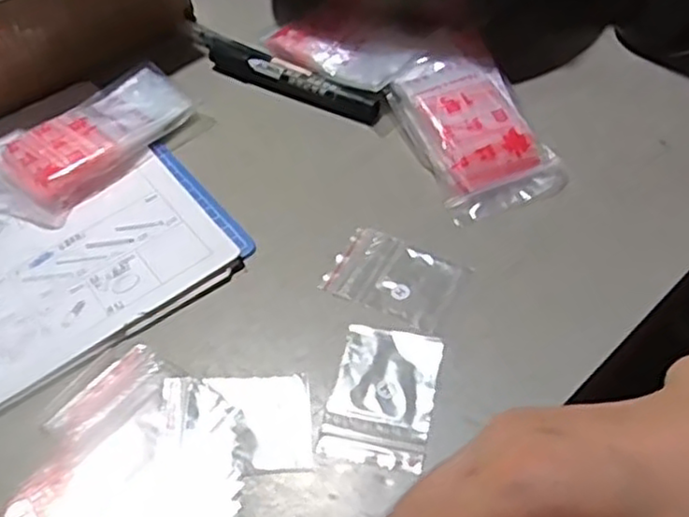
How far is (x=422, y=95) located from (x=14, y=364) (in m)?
0.283

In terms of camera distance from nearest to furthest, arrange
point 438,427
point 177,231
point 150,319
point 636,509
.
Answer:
point 636,509 → point 438,427 → point 150,319 → point 177,231

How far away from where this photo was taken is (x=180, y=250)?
394 mm

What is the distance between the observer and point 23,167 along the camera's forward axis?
16.44 inches

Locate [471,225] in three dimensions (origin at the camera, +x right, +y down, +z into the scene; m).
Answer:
(0.073, -0.019, 0.399)

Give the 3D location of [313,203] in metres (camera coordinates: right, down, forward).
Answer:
(-0.019, -0.033, 0.416)

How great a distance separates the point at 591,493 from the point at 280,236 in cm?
24.1

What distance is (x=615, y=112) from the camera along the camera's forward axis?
17.96 inches

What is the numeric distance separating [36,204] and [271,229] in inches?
5.60

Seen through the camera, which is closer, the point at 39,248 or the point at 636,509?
the point at 636,509

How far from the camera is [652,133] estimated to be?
441 millimetres

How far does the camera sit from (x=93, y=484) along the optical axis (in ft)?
0.997

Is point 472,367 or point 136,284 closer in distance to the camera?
point 472,367

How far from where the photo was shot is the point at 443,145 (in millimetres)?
420

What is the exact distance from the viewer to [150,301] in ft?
1.223

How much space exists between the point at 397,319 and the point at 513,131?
14.6 cm

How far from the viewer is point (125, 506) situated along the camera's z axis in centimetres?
29.9

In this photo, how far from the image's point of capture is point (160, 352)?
0.353m

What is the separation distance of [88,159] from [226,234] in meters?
0.103

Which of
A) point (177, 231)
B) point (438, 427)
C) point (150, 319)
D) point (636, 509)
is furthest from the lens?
point (177, 231)

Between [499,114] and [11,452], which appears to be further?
[499,114]

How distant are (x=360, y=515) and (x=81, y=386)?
5.96 inches

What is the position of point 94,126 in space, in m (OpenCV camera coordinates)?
(-0.158, -0.083, 0.435)
